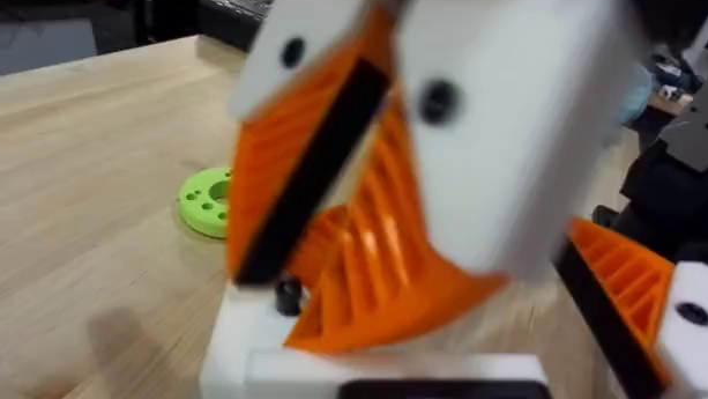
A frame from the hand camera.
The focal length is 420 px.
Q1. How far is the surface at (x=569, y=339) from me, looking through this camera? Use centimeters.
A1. Approximately 37.5 centimeters

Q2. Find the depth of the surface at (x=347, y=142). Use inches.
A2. Approximately 5.7 inches

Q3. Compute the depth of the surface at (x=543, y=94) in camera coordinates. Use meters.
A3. Approximately 0.083 meters

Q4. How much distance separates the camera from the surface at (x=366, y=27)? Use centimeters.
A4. Approximately 12.3 centimeters

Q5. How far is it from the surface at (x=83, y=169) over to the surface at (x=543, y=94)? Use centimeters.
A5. Approximately 44.5 centimeters

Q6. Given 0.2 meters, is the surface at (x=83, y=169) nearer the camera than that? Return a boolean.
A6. False

